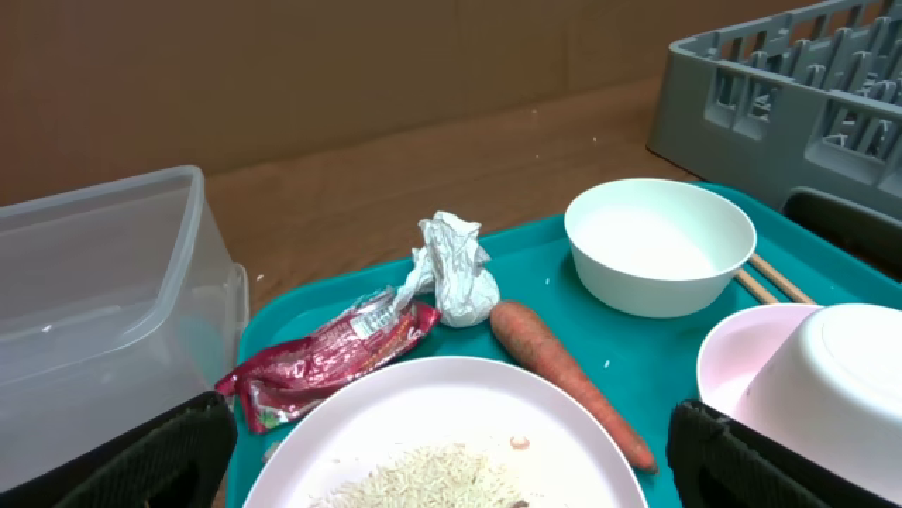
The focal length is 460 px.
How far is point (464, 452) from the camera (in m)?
0.239
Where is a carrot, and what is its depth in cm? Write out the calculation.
Position in the image: (527, 339)
Edges: (495, 306), (657, 469)
Size in the image = sqrt((657 - 495)^2 + (469 - 306)^2) = 230 px
Physical size ≈ 12.5 cm
Distance = focal length * physical size / size in the image = 460 * 12.5 / 230 = 25.0 cm
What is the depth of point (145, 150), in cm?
54.2
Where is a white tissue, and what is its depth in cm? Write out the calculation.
Position in the image: (448, 273)
Edges: (441, 318), (471, 223)
Size in the image = sqrt((471 - 441)^2 + (318 - 223)^2) = 100 px
Physical size ≈ 6.6 cm
Distance = focal length * physical size / size in the image = 460 * 6.6 / 100 = 30.4 cm
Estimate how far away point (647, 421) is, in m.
0.248
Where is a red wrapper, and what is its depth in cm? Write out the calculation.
Position in the image: (299, 371)
Edges: (242, 407), (415, 300)
Size in the image = sqrt((415 - 242)^2 + (407 - 300)^2) = 203 px
Physical size ≈ 12.1 cm
Distance = focal length * physical size / size in the image = 460 * 12.1 / 203 = 27.4 cm
